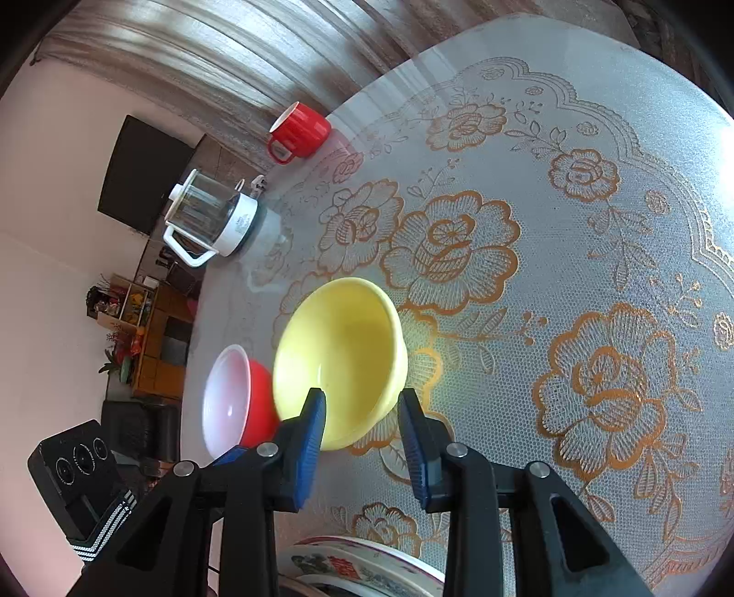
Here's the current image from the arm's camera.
Between pixel (330, 278) and pixel (536, 415), the object deeper in the scene is pixel (330, 278).
Between pixel (157, 153) and pixel (380, 305), the object deeper in the scene is pixel (157, 153).
Between pixel (327, 110) and pixel (340, 552), the object deeper in the scene is pixel (327, 110).
The distance from the camera to pixel (169, 341) is 264 cm.
The distance of pixel (380, 305) from pixel (157, 153) is about 212 cm.
In the real scene, pixel (330, 278) and pixel (340, 552) are separated by 23 cm, point to point.
